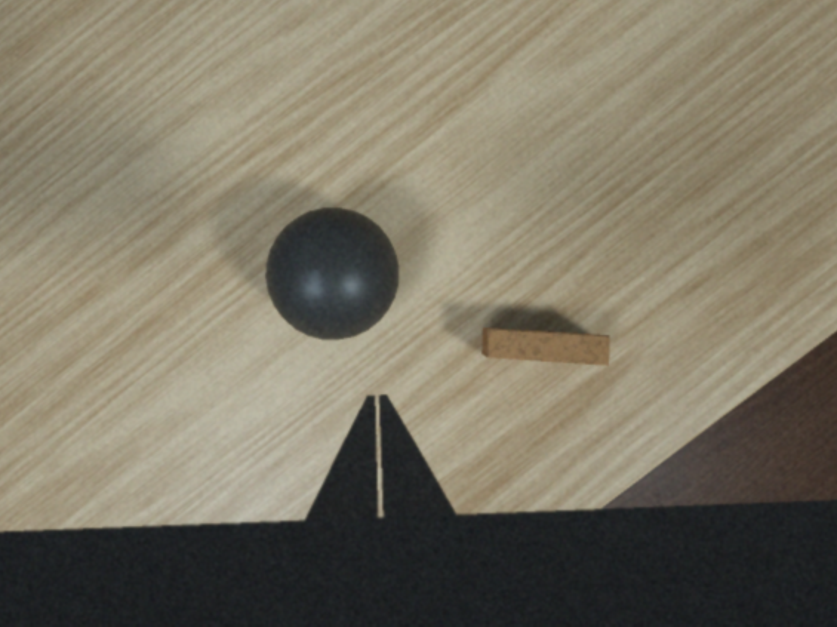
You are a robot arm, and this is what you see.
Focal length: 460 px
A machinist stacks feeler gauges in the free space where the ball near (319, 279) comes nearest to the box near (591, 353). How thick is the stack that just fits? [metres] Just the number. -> 0.048
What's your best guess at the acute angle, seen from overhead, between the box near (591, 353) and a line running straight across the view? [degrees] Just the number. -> 3
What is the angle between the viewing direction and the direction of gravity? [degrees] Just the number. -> 2
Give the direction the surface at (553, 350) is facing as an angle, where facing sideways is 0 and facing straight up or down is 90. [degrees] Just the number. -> 90
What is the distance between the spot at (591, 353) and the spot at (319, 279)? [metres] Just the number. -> 0.135
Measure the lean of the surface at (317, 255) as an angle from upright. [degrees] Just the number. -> 82
